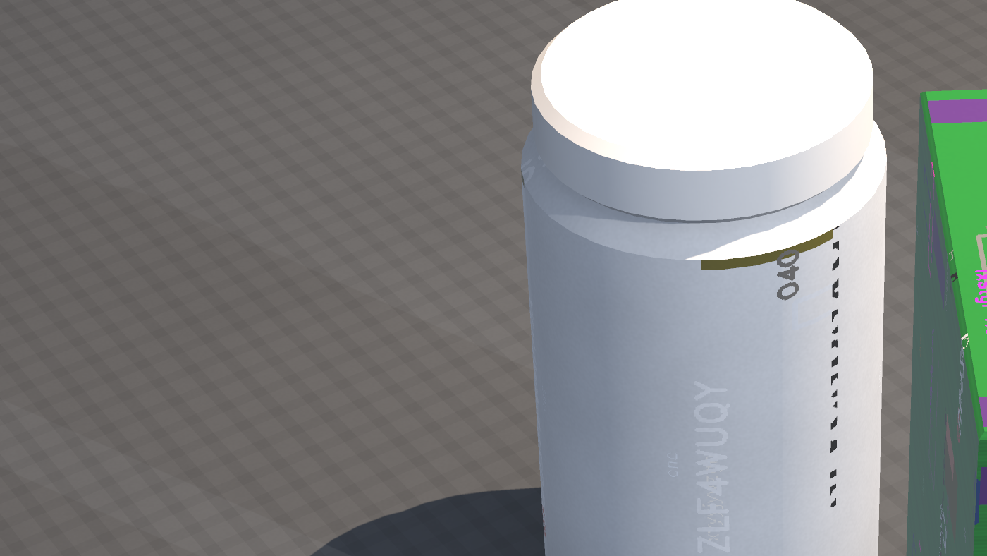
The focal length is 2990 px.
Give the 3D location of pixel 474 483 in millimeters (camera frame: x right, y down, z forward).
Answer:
(-4, 46, 676)

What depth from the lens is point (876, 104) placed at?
0.795m

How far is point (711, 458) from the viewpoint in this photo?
58.0 cm

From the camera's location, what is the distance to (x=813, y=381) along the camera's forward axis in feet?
1.889

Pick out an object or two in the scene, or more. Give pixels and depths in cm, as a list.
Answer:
- jar (706, 281): 55.5 cm

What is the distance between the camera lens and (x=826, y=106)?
1.823 feet

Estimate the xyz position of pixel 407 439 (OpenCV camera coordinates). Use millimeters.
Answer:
(-20, 37, 690)

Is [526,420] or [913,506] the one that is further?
[526,420]

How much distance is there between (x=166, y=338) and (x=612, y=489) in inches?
6.78

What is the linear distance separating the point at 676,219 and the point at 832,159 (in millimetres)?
31

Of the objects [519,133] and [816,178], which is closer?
[816,178]

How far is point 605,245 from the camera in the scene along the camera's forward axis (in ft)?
1.831

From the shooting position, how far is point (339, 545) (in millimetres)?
661

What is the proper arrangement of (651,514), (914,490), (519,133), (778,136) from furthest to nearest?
(519,133)
(651,514)
(778,136)
(914,490)

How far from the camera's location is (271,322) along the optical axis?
28.77 inches

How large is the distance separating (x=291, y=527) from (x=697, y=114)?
16.3cm

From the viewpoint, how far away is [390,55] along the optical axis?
83.0cm
